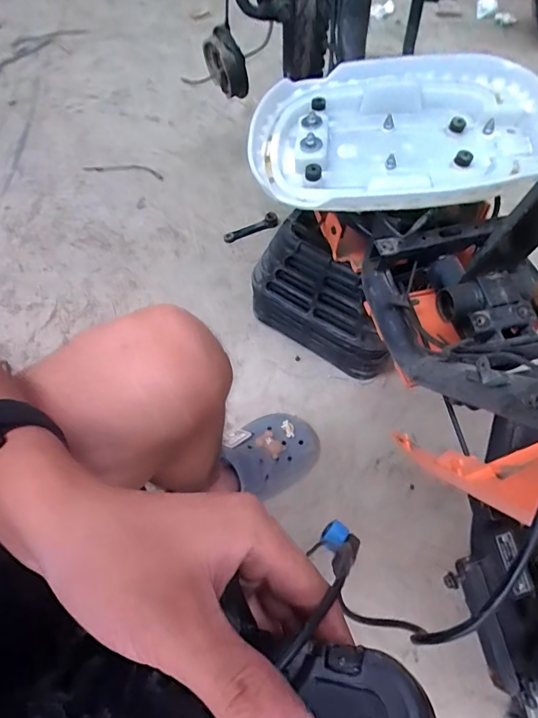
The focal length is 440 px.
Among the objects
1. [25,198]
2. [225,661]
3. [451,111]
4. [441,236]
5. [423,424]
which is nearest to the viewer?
[225,661]

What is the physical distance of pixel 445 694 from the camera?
0.559m

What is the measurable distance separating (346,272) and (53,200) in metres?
0.690

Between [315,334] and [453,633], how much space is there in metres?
0.530

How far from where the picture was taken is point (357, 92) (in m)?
0.621

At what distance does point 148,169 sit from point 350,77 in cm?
52.3

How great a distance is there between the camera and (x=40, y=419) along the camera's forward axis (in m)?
0.220

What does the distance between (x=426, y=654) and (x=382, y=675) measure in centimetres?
53.4

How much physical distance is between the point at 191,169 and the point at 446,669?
1.044 m

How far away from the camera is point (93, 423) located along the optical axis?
266 mm

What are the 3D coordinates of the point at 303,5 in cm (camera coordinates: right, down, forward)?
(5.6, -57.2, 71.6)

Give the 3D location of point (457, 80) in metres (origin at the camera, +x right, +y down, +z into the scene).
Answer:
(0.257, -0.380, 0.605)

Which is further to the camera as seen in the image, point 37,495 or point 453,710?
point 453,710

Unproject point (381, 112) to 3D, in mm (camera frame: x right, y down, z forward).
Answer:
(153, -337, 604)

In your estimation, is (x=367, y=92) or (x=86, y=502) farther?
(x=367, y=92)

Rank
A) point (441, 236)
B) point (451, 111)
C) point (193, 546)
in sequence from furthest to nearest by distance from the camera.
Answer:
point (451, 111) > point (441, 236) > point (193, 546)

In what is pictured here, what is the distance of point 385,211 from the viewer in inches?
20.71

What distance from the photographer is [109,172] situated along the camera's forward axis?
3.073ft

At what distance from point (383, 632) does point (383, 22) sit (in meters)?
1.681

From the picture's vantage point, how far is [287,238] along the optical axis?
25.80 inches

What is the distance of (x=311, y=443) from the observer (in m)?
0.676

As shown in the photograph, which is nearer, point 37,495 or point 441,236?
point 37,495

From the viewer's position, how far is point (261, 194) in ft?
3.428
